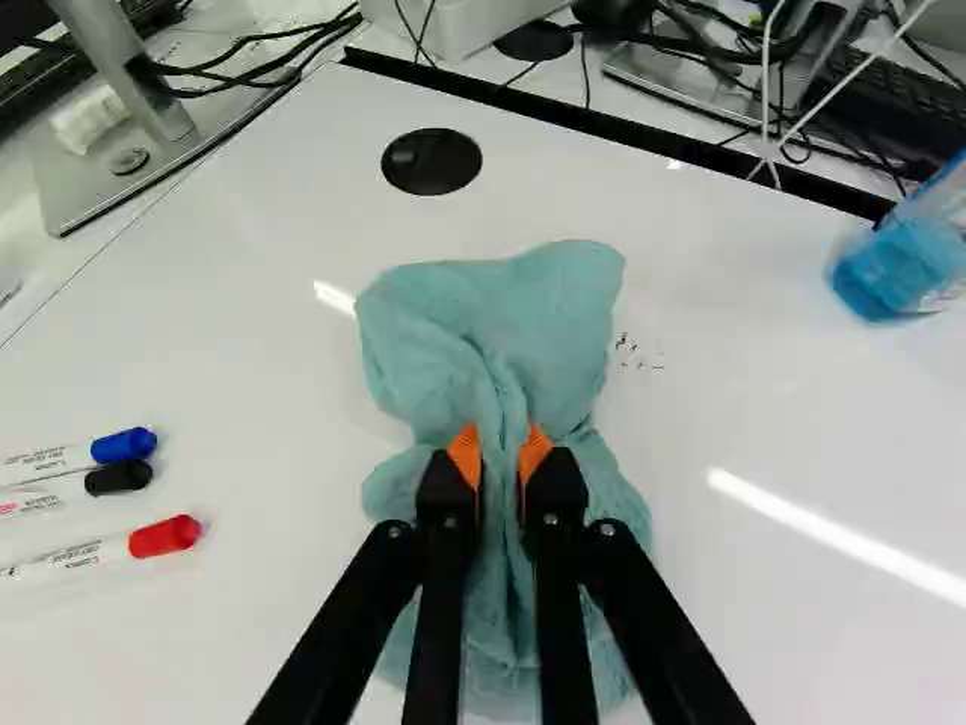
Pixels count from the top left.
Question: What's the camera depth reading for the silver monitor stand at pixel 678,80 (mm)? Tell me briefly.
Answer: The distance from the camera to the silver monitor stand at pixel 678,80 is 346 millimetres.

